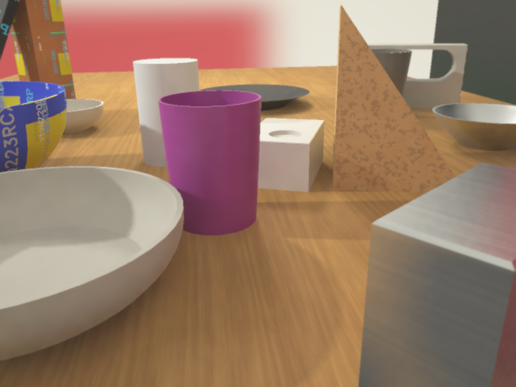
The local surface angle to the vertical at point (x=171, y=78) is 0°.
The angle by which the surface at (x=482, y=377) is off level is 90°.
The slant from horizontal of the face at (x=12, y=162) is 60°.
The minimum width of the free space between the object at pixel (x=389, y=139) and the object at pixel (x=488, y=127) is 33 mm.
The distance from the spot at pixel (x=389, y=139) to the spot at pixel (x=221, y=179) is 120 mm.
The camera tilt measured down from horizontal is 21°.
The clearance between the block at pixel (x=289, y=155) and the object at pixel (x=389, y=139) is 8 mm.
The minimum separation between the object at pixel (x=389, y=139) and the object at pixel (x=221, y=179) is 60 mm.
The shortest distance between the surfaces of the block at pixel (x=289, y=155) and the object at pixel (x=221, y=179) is 28 mm.
